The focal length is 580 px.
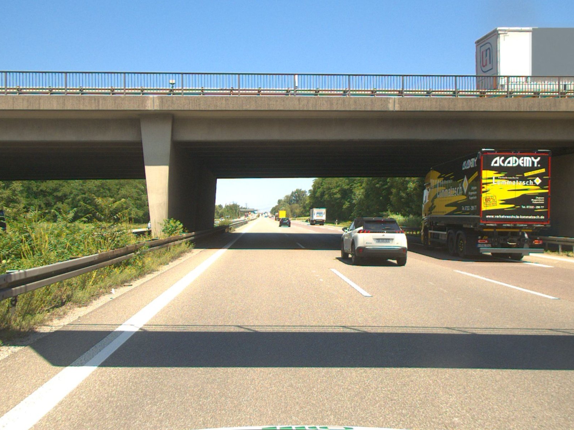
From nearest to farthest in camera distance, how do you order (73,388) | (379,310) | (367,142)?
(73,388) → (379,310) → (367,142)

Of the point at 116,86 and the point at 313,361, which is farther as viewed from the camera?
the point at 116,86

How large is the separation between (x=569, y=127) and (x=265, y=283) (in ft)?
70.2

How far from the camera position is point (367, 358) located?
6.34 metres

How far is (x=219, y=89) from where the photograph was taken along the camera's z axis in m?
26.1

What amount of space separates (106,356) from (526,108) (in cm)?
2484

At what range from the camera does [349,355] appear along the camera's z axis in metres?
6.48

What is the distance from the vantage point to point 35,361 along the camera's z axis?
20.0 ft

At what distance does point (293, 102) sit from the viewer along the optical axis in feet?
83.6

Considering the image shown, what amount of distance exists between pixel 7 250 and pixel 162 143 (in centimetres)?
1383

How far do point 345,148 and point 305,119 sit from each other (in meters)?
6.21

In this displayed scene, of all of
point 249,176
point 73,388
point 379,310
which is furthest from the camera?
point 249,176

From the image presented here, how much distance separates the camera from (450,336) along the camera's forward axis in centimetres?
760

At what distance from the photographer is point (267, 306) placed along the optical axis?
10.1 meters

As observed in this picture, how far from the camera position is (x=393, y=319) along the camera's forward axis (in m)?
8.86

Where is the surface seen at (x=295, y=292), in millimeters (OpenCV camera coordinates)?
(163, 1506, 11791)

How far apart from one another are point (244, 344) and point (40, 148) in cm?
2500

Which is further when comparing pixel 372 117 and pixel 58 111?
pixel 372 117

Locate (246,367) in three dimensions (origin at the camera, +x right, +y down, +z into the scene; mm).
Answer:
(-418, 1492, 5942)

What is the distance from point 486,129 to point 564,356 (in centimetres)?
2296

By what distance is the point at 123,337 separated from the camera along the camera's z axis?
24.0 ft

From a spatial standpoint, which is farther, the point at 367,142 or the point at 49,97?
the point at 367,142

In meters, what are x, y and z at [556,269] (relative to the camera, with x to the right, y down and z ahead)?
(8.45, 1.63, 18.31)
